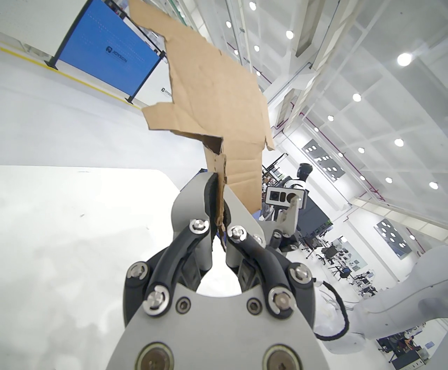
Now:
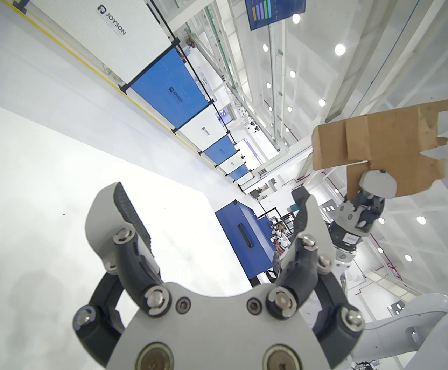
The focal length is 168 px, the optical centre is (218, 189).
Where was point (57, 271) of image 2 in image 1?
out of view
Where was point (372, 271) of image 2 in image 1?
[357, 198]
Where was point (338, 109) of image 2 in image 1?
[308, 38]
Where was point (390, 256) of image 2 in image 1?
[371, 182]
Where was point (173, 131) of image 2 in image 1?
[129, 100]
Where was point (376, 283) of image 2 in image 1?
[361, 208]
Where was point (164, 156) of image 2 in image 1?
[124, 133]
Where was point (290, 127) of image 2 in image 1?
[261, 70]
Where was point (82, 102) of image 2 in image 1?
[0, 94]
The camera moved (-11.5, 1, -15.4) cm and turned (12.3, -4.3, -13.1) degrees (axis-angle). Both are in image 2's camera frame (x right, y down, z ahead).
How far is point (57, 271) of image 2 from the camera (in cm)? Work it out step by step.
Same point in image 1: out of view, so can't triangulate
Depth ≈ 20.2 cm
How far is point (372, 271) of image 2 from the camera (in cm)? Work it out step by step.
Same point in image 1: (357, 198)
Lens distortion: too large to triangulate
Depth ≈ 529.3 cm
